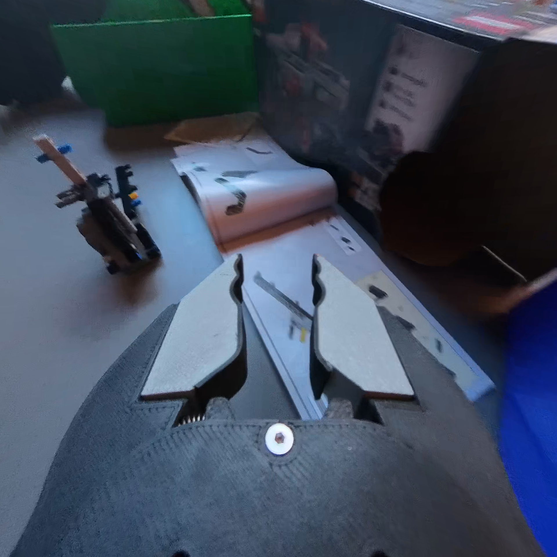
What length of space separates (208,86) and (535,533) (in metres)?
0.482

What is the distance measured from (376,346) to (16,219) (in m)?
0.351

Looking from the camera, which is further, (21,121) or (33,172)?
(21,121)

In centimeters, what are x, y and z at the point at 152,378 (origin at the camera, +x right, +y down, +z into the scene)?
(-3.5, 2.8, 6.6)

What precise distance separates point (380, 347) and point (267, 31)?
320 millimetres

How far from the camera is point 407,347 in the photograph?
3.01 inches

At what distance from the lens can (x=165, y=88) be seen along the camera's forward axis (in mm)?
312

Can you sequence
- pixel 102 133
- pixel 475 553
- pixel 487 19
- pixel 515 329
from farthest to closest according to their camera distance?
1. pixel 102 133
2. pixel 515 329
3. pixel 487 19
4. pixel 475 553

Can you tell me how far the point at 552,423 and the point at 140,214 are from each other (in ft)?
1.106

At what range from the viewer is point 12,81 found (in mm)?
339

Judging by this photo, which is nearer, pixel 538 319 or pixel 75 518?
pixel 75 518

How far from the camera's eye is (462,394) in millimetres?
63

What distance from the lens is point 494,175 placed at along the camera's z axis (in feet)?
0.491

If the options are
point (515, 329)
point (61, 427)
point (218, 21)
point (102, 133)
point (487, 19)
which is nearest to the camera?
point (487, 19)

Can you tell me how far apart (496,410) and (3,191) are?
49.7 centimetres

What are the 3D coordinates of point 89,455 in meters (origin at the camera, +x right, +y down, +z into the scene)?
(-0.041, 0.038, 0.050)

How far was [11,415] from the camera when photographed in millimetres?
148

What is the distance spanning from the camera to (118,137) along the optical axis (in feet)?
1.059

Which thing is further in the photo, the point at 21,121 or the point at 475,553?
the point at 21,121

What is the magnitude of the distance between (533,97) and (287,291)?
17.3 centimetres

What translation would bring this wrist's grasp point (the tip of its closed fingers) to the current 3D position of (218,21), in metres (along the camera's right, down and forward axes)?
(-0.069, -0.281, 0.115)

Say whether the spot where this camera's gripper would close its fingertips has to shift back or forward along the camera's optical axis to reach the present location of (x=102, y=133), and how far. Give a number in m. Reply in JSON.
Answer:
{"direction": "forward", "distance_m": 0.174}

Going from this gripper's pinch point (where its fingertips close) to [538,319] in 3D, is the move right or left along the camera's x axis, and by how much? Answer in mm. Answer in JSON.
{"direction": "right", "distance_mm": 169}

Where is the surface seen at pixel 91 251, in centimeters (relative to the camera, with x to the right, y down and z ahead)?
(-17.4, -2.5, 21.8)

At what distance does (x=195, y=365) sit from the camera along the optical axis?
0.227 feet

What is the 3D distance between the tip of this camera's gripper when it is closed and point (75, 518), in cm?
13.0

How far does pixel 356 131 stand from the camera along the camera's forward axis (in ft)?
0.630
